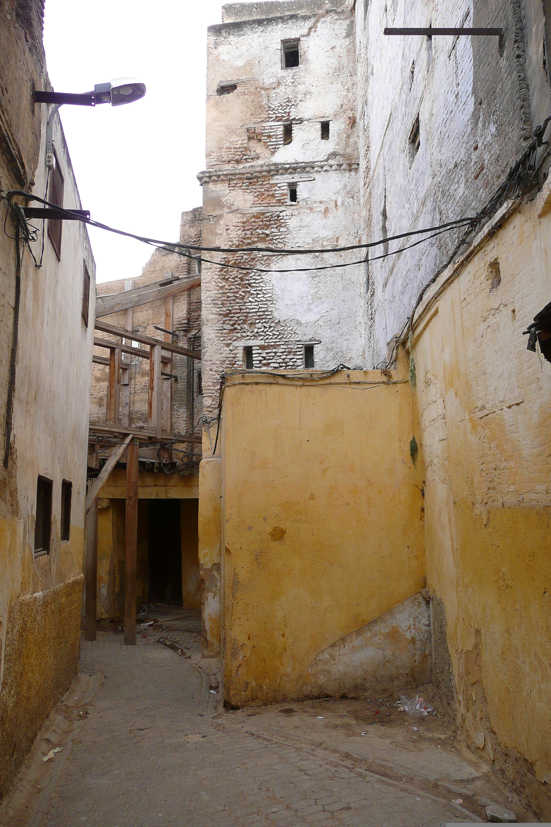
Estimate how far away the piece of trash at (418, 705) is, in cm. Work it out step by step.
Endpoints: (401, 707), (432, 707)
Actual span ≈ 29.5 cm
Apparent span = 432 - 401 = 31 px
Focal length ≈ 600 px
Distance = focal length * actual span / apparent span = 600 * 29.5 / 31 = 571.0 cm
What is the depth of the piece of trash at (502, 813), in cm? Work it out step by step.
Endpoints: (486, 814), (514, 814)
Actual span ≈ 17.4 cm
Apparent span = 514 - 486 = 28 px
Distance = focal length * actual span / apparent span = 600 * 17.4 / 28 = 372.9 cm
